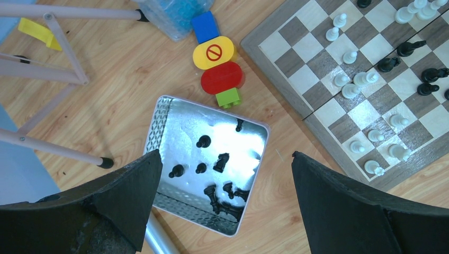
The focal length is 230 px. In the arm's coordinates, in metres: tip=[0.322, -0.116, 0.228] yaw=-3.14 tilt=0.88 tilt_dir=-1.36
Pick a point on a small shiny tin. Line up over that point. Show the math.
Small shiny tin: pixel (159, 127)
Going straight down, the gripper lands at: (259, 135)
Offset right in the image ≈ -0.159 m
Offset up in the image ≈ 0.010 m
Image right, in the arm's axes = (cos(yaw), sin(yaw)) = (cos(-3.14), sin(-3.14)) = (-1.000, -0.002)
Image up, in the arm's axes = (-sin(yaw), cos(yaw)) = (0.002, -1.000)
Move = offset right * image right + offset up * image up = -0.159 * (-1.000, -0.002) + 0.010 * (0.002, -1.000) = (0.159, -0.010) m
Target = tip + move = (0.322, -0.116) + (0.159, -0.010) = (0.481, -0.126) m
Length of the move = sqrt(0.159^2 + (-0.010)^2) = 0.159 m
Lined up before moving (within 0.02 m)? 0.159 >= 0.02, so no
